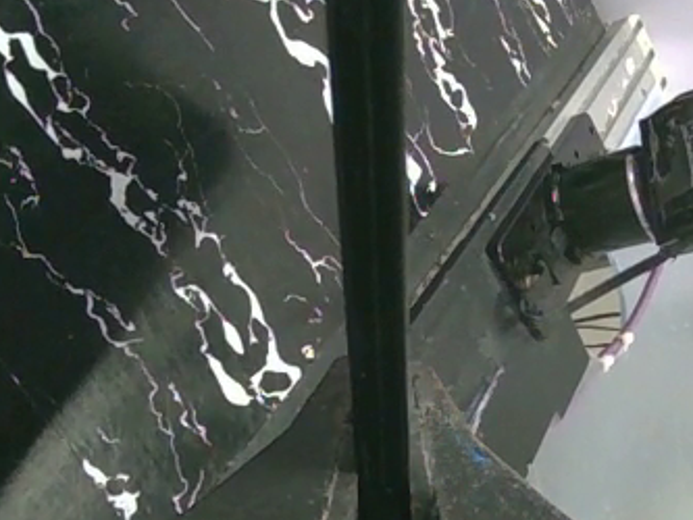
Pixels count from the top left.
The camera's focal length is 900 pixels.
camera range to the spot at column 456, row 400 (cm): 46.4
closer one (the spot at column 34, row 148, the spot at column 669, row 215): spot at column 34, row 148
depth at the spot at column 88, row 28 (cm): 33.8
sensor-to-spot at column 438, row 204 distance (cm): 49.3
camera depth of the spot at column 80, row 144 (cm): 32.3
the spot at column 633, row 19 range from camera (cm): 78.6
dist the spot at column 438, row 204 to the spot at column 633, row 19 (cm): 40.2
